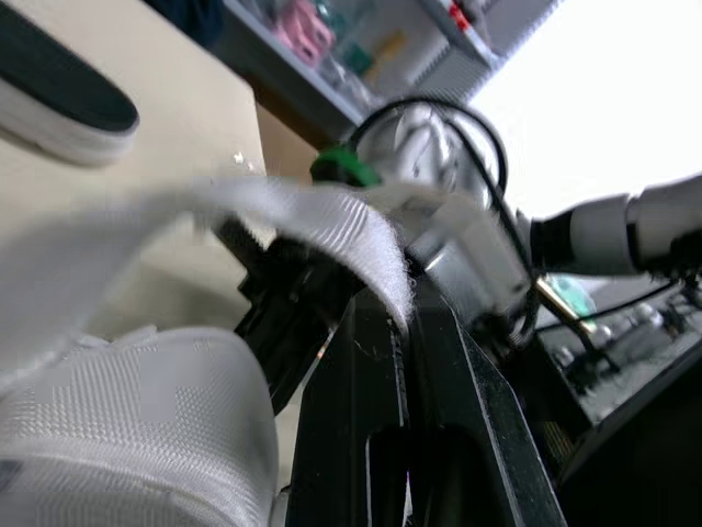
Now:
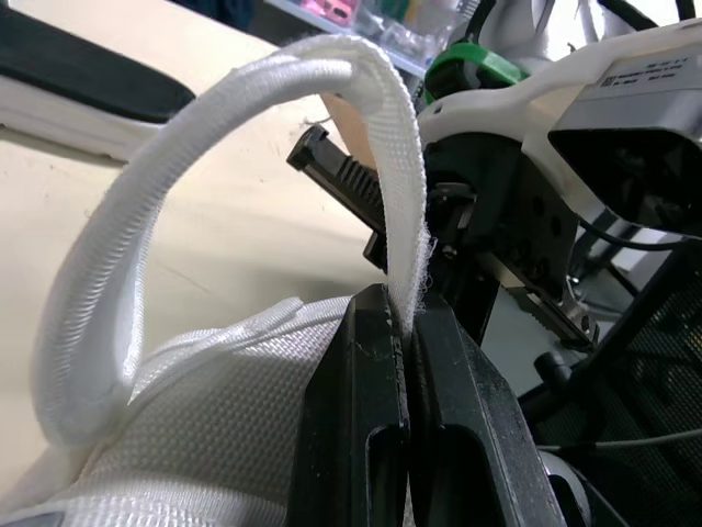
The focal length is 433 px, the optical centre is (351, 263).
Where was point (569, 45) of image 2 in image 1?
[424, 171]
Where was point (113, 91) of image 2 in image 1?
[56, 88]
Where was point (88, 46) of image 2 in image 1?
[43, 36]
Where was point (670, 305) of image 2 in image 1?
hidden
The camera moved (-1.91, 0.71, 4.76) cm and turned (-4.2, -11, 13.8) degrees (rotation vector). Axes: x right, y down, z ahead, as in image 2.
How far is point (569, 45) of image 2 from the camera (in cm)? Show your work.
In image 1: (424, 171)
Lens distortion: small
Without the rotation = (424, 171) rotated by (4.2, 11, -13.8) degrees = (485, 106)
Parallax in x = 485 − 569 = -84 px
Pixels from centre = 485 − 351 = 134 px
Depth = (focal length × move right − pixels from centre × move ahead) ÷ parallax = (433 × (-1.91) − 134 × 4.76) ÷ (-84) = (-827.03 − 637.84) ÷ (-84) = -1464.87 ÷ (-84) = 17.4 cm
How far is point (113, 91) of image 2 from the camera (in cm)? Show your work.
In image 1: (56, 88)
Lens distortion: small
Without the rotation = (56, 88) rotated by (4.2, 11, -13.8) degrees = (126, 132)
Parallax in y = 132 − 91 = 41 px
Pixels from centre = 132 − 263 = -131 px
Depth = (focal length × move down − pixels from centre × move ahead) ÷ parallax = (433 × 0.71 − (-131) × 4.76) ÷ 41 = (307.43 − (-623.56)) ÷ 41 = 930.99 ÷ 41 = 22.7 cm
